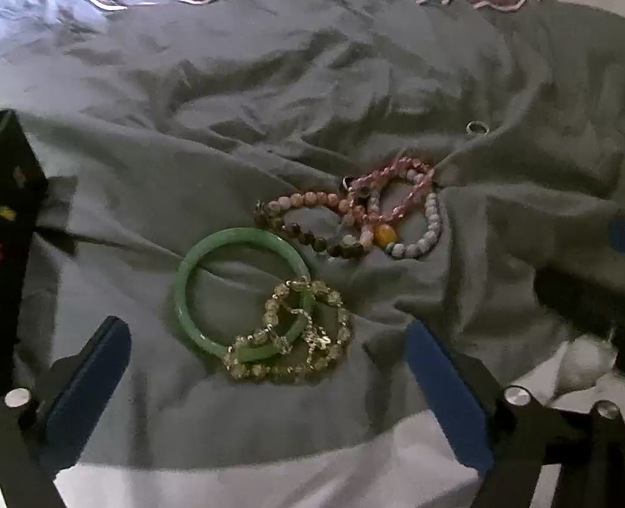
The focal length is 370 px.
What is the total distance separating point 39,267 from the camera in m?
0.174

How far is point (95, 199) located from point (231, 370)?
13.4 cm

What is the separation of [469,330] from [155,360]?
0.555 ft

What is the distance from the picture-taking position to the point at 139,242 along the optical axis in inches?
7.36

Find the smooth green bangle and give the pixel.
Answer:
[213,269]

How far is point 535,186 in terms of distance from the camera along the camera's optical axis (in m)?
0.256

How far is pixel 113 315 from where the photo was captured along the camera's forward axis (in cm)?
16.9

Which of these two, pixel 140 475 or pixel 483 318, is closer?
pixel 140 475

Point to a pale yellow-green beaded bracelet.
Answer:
(303,340)

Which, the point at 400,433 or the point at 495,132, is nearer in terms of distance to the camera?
the point at 400,433

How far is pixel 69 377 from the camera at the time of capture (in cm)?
7.2

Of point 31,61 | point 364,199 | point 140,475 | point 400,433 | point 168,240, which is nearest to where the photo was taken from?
point 140,475

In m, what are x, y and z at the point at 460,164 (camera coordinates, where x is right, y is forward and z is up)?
(0.112, 0.253, 0.064)

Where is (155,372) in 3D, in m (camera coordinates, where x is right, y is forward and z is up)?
(-0.074, 0.160, -0.059)

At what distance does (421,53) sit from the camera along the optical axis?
31.4 cm

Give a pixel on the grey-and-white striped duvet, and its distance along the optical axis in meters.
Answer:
(273,501), 0.135 meters

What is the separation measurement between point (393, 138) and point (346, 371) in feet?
0.582

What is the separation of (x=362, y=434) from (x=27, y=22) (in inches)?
20.00

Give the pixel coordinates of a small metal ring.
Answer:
(477,128)

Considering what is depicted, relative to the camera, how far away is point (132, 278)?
181 mm

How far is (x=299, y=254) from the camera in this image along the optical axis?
0.205 metres
